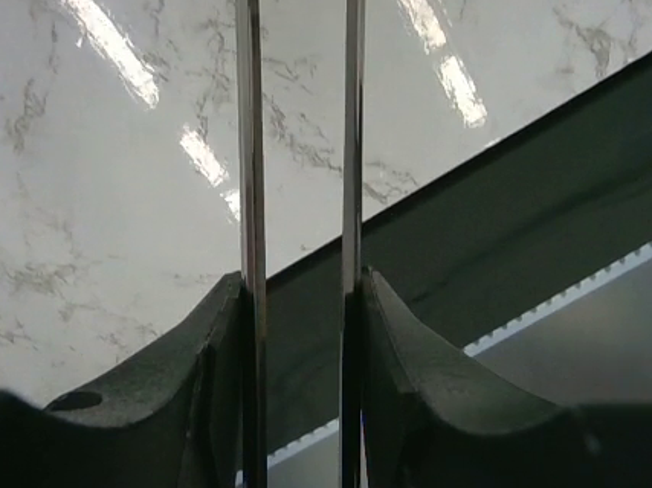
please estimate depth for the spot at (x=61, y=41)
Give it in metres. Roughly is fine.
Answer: 0.27 metres.
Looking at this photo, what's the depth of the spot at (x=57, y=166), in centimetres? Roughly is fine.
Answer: 30 centimetres.
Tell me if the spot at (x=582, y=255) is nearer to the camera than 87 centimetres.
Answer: Yes.
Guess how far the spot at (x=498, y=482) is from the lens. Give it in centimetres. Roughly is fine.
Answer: 5 centimetres.
